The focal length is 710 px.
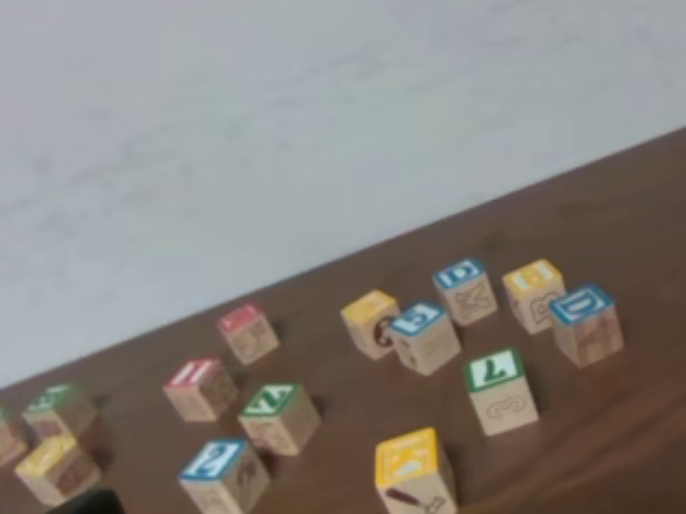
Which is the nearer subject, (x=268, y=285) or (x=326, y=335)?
(x=326, y=335)

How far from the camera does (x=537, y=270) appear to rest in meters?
0.430

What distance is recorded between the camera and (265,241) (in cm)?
63.6

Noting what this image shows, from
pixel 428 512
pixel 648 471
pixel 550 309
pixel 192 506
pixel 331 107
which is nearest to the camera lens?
pixel 648 471

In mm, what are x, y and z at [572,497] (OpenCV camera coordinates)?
(104, 110, 302)

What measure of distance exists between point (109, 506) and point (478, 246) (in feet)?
1.602

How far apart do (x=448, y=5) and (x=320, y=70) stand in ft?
0.376

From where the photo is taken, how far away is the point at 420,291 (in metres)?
0.532

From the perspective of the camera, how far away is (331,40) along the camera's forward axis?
1.883ft

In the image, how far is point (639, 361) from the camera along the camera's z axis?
0.363 m

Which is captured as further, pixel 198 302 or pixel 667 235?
pixel 198 302

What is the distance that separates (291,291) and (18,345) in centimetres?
24.1

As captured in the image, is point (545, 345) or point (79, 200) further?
point (79, 200)

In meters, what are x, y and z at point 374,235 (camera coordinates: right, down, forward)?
(0.031, -0.019, 0.638)

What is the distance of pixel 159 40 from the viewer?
0.571 meters

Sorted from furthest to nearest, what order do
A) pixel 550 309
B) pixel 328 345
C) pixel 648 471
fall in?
pixel 328 345 > pixel 550 309 > pixel 648 471

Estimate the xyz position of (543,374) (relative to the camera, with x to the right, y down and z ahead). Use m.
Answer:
(0.115, 0.067, 0.387)

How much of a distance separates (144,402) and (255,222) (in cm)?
17.5

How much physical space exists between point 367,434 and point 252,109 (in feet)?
0.987

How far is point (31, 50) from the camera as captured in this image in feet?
1.875

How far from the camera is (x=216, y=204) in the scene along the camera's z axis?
0.621m

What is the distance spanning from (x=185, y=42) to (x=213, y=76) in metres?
0.031

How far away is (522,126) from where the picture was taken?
605mm
